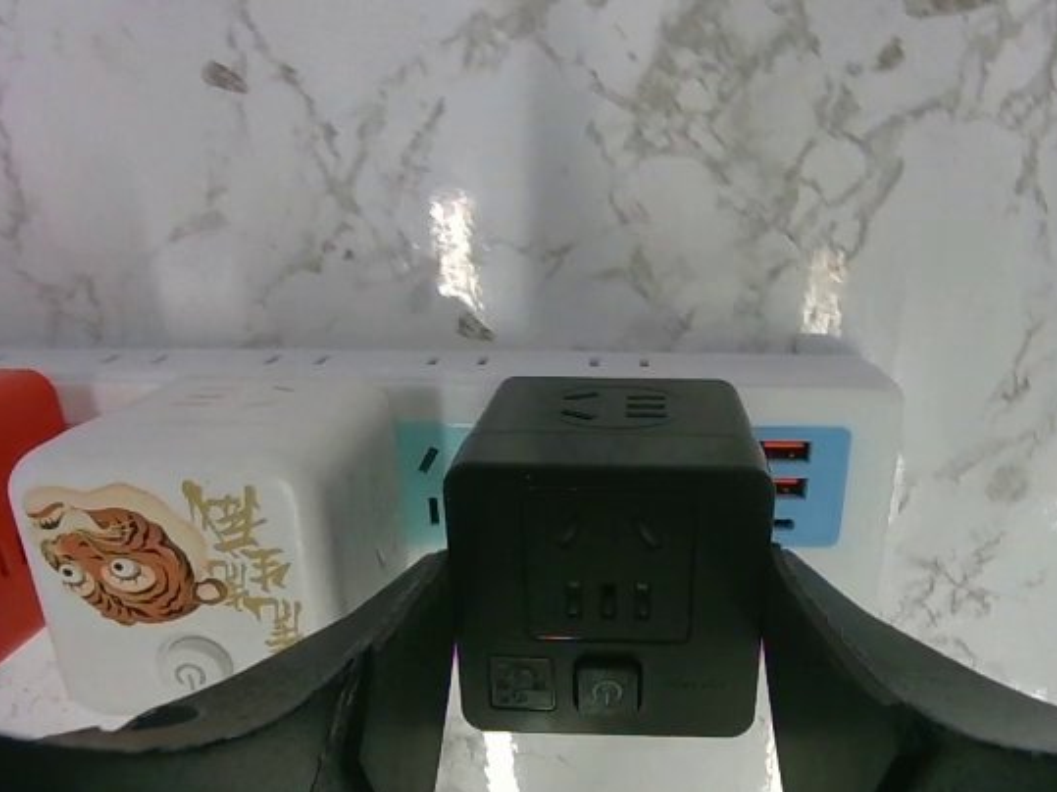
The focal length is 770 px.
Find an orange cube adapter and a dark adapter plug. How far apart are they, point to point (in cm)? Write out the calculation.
Orange cube adapter: pixel (22, 416), depth: about 17.5 cm
Dark adapter plug: pixel (610, 500), depth: about 13.4 cm
Offset in the image plane: about 13.7 cm
Depth offset = 17.5 - 13.4 = 4.1 cm
Total distance = sqrt(offset in the image plane^2 + depth offset^2) = sqrt(13.7^2 + 4.1^2) = 14.3 cm
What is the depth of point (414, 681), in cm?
11.5
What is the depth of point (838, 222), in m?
0.204
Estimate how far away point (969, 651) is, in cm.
25.6
